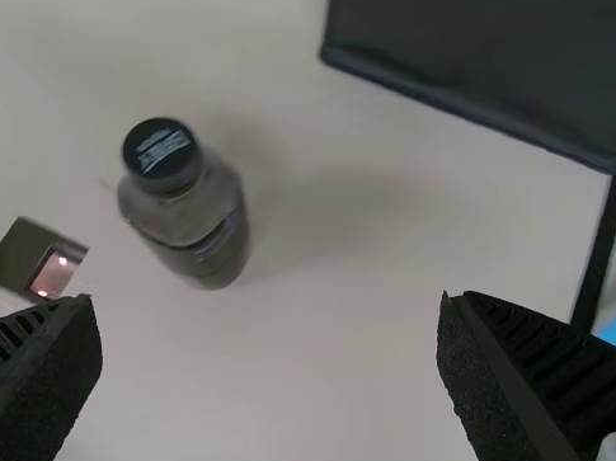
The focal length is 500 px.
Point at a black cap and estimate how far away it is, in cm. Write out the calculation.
Position in the image: (159, 150)
Endpoints: (144, 121), (178, 189)
Size in pixels = √((178 − 144)² + (189 − 121)²) = 76 px
Real size ≈ 4.0 cm
Depth = focal length × real size ÷ size in pixels = 500 × 4.0 ÷ 76 = 26.3 cm
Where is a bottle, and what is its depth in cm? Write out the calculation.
Position in the image: (182, 200)
Endpoints: (148, 240), (224, 164)
Size in pixels = √((224 − 148)² + (240 − 164)²) = 107 px
Real size ≈ 6.3 cm
Depth = focal length × real size ÷ size in pixels = 500 × 6.3 ÷ 107 = 29.4 cm
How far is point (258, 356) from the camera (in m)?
0.385
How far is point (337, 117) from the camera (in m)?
0.452
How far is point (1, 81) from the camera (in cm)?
45.3
